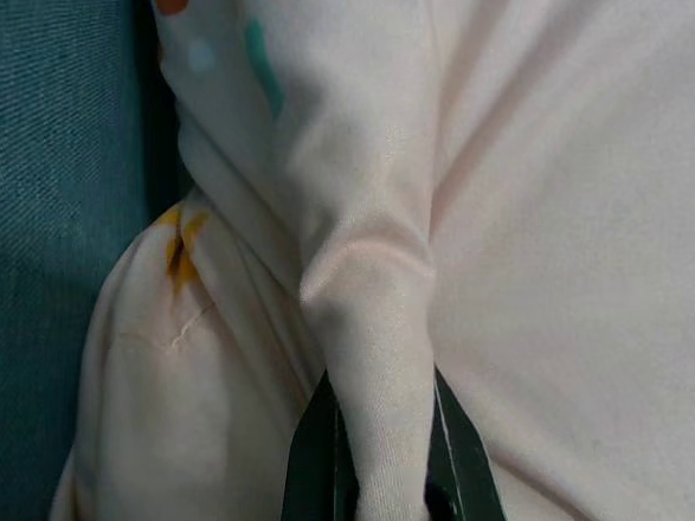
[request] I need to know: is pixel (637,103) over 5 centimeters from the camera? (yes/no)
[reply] yes
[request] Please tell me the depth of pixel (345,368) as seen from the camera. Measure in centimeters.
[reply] The depth is 7.1 centimeters.
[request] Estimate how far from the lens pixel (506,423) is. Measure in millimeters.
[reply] Estimated at 95 millimeters.
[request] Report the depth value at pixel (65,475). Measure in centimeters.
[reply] Approximately 10.0 centimeters.
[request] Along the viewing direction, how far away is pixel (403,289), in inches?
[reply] It's about 3.0 inches away.
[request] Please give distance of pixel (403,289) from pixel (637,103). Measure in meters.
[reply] About 0.082 meters.
